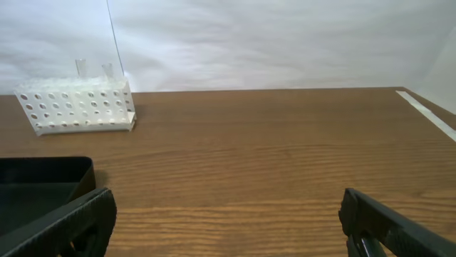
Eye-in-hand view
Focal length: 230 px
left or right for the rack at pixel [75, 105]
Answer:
Left.
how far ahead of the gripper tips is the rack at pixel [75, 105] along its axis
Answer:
29.3 cm.
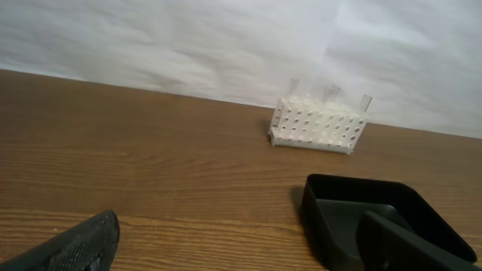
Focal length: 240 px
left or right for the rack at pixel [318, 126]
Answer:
Right.
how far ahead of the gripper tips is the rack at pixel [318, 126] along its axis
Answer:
37.1 cm.
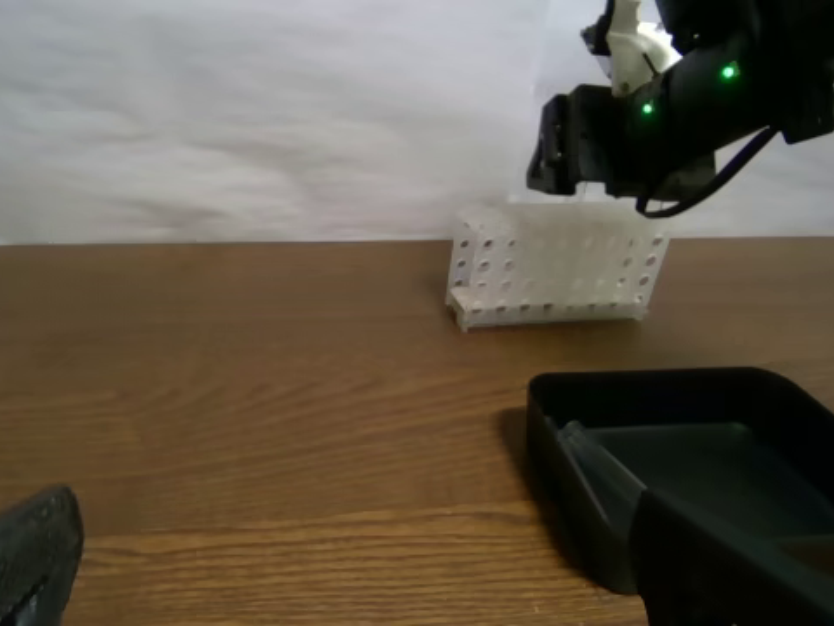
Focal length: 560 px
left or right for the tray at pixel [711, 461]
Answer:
Right.
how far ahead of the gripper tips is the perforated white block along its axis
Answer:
37.9 cm.
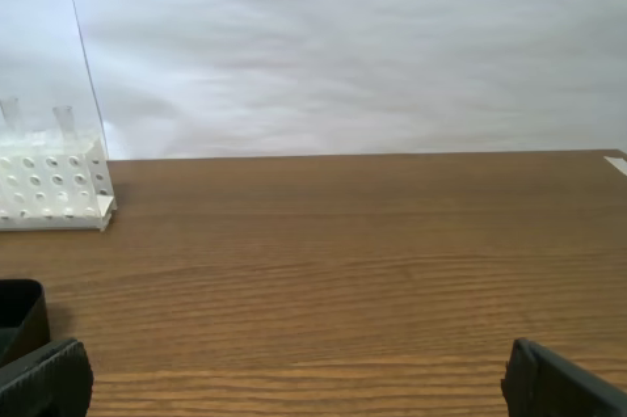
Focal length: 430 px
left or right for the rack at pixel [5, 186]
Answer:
Left.
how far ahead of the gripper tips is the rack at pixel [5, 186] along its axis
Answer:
29.0 cm.
